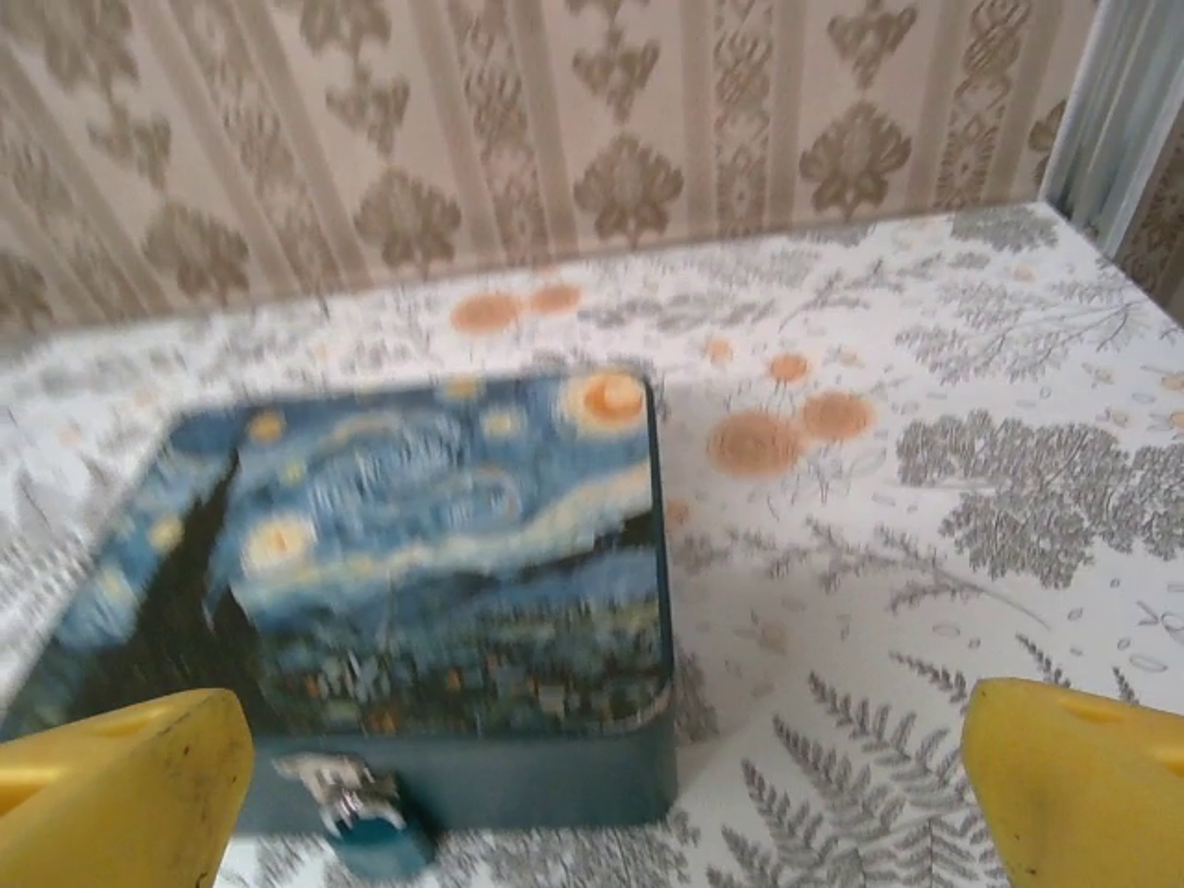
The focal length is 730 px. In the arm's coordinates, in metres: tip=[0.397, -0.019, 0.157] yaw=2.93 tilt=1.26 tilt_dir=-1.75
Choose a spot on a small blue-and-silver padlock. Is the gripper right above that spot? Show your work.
Small blue-and-silver padlock: at (361, 814)
Where the gripper would land: below the picture
Gap right in the picture ≈ -0.079 m
Gap up in the picture ≈ 0.030 m
Picture right, in the arm's axes = (cos(yaw), sin(yaw)) = (cos(2.93), sin(2.93)) = (-0.978, 0.210)
Picture up, in the arm's axes = (-sin(yaw), cos(yaw)) = (-0.210, -0.978)
Move = gap right × picture right + gap up × picture up = -0.079 × (-0.978, 0.210) + 0.030 × (-0.210, -0.978) = (0.071, -0.046) m
Target = tip + move = (0.397, -0.019) + (0.071, -0.046) = (0.468, -0.065) m
Distance to move = √(0.071² + (-0.046)²) = 0.085 m
Lined up (within 0.02 m)? 0.085 ≥ 0.02, so no
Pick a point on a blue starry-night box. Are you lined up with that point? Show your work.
Blue starry-night box: at (407, 555)
Where the gripper would land: below the picture
Gap right in the picture ≈ -0.062 m
Gap up in the picture ≈ 0.084 m
Picture right, in the arm's axes = (cos(yaw), sin(yaw)) = (cos(2.93), sin(2.93)) = (-0.978, 0.210)
Picture up, in the arm's axes = (-sin(yaw), cos(yaw)) = (-0.210, -0.978)
Move = gap right × picture right + gap up × picture up = -0.062 × (-0.978, 0.210) + 0.084 × (-0.210, -0.978) = (0.043, -0.095) m
Target = tip + move = (0.397, -0.019) + (0.043, -0.095) = (0.440, -0.114) m
Distance to move = √(0.043² + (-0.095)²) = 0.104 m
Lined up (within 0.02 m)? 0.104 ≥ 0.02, so no
